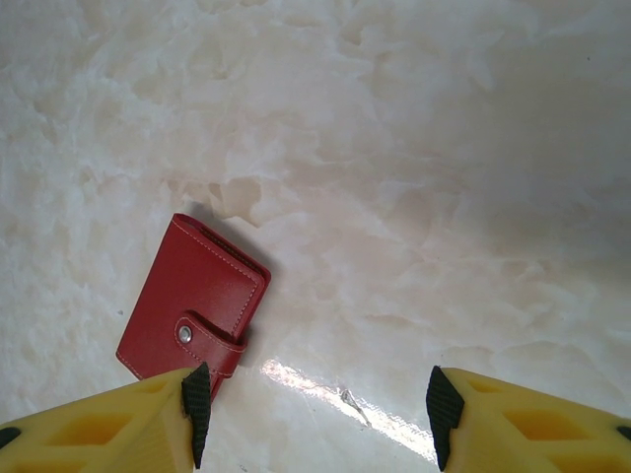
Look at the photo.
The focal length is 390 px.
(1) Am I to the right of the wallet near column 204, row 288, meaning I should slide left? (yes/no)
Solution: yes
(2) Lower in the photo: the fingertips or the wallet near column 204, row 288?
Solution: the fingertips
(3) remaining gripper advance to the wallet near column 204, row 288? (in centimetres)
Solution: 11.8
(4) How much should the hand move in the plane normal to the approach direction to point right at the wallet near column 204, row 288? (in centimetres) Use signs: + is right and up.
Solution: [-6.3, -4.8]
